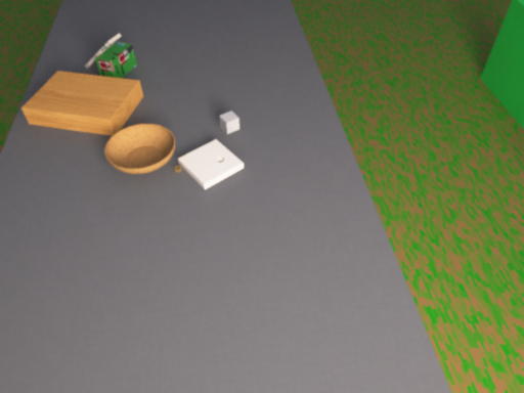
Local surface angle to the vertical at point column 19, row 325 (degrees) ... 90
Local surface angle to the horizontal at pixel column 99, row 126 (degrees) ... 90
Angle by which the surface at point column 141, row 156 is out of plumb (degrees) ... 90
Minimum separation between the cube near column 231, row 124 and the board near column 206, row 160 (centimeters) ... 4
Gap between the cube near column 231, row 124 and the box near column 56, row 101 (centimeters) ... 22
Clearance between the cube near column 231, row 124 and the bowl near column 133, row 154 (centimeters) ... 12
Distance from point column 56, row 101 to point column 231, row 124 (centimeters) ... 40
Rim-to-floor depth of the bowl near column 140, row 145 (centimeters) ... 4
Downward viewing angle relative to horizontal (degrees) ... 48
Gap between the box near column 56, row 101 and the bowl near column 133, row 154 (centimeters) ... 4
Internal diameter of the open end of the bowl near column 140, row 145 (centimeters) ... 14
